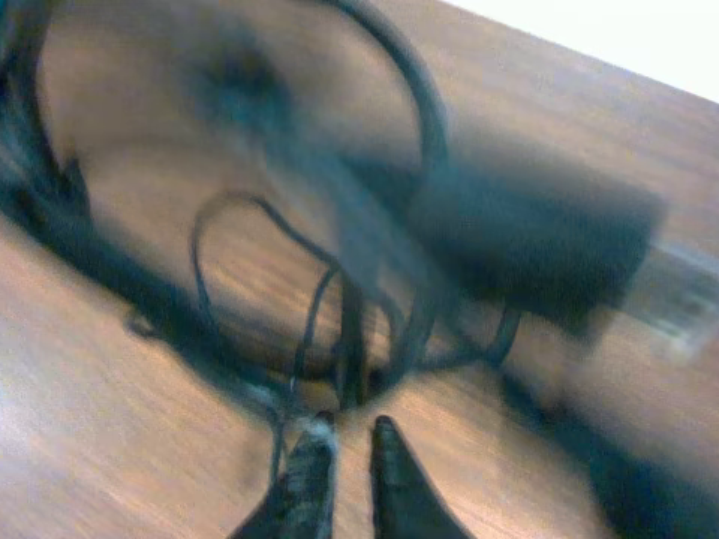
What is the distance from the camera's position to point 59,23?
511 millimetres

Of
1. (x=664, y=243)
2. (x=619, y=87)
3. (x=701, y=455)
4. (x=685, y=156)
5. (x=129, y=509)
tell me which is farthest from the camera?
(x=619, y=87)

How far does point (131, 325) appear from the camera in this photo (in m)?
0.385

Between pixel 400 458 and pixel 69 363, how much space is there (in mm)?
376

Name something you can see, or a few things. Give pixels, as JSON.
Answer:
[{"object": "thin strand", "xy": [345, 352]}]

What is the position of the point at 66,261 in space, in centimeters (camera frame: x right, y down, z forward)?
(-24.5, -0.7, 40.4)

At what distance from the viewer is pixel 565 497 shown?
34.9cm

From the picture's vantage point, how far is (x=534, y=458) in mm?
359

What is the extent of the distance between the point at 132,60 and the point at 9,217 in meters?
0.201

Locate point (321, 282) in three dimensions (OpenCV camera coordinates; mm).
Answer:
(-32, 11, 408)

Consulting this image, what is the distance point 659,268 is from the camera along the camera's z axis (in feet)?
1.422

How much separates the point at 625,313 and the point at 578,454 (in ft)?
0.425

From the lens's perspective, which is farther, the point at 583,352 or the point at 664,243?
the point at 664,243

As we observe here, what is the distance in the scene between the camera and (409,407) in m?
0.370

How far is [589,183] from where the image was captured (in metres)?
0.469

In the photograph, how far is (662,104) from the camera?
51.8cm

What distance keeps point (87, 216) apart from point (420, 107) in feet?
1.085

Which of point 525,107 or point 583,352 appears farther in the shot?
point 525,107
